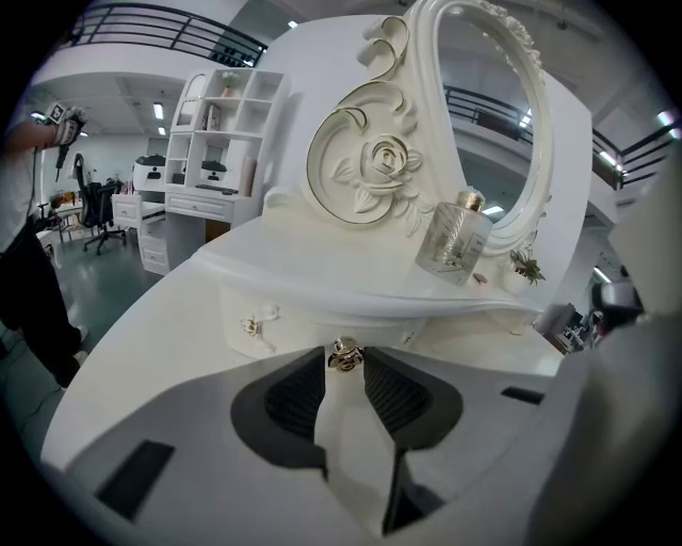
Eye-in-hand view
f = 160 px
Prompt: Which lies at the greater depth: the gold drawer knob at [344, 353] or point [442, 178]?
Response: Point [442, 178]

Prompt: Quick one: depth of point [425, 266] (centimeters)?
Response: About 16.0cm

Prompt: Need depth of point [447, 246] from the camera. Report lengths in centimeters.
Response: About 14.4cm

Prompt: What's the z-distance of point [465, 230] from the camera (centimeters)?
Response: About 13.1cm

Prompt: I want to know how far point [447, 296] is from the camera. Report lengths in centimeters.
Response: About 11.9cm

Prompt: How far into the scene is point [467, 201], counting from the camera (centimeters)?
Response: About 13.6cm

